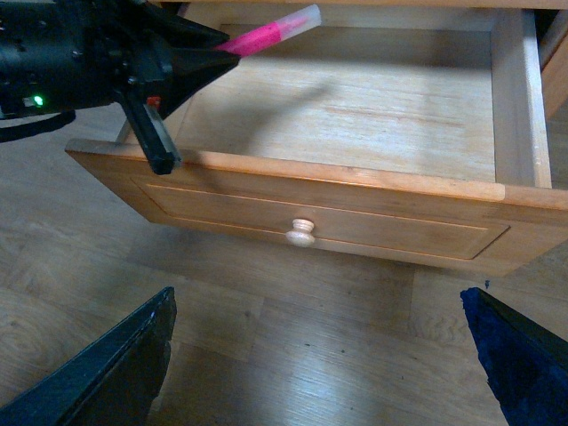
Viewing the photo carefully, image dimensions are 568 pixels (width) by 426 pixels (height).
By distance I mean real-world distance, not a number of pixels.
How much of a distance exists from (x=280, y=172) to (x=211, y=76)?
0.088m

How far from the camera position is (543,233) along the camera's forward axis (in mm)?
234

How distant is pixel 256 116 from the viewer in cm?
39.6

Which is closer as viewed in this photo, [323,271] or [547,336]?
[547,336]

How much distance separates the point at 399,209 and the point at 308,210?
0.226 ft

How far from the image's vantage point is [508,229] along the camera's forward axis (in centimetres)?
23.8

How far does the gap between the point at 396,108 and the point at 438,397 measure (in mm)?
422

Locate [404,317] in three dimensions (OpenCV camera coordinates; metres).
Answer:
(0.193, 0.169, 0.566)

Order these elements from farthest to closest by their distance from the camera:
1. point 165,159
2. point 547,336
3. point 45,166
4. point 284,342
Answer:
point 45,166, point 284,342, point 165,159, point 547,336

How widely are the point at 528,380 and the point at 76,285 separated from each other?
2.464ft

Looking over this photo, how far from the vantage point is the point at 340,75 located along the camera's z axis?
15.92 inches

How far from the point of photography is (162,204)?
0.339 metres

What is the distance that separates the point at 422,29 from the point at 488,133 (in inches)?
6.15

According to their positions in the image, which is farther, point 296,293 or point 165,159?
point 296,293

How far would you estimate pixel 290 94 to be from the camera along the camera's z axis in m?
0.402

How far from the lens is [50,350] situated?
624 millimetres

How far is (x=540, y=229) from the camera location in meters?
0.229

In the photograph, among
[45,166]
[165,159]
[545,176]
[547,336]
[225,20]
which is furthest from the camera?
[45,166]

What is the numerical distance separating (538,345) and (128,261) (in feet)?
2.293

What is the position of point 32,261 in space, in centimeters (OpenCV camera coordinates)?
(-50.5, 9.8, 70.3)

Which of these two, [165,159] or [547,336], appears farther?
[165,159]

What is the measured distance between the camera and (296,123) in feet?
1.265

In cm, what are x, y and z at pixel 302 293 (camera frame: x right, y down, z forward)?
(3.2, 13.8, 60.4)
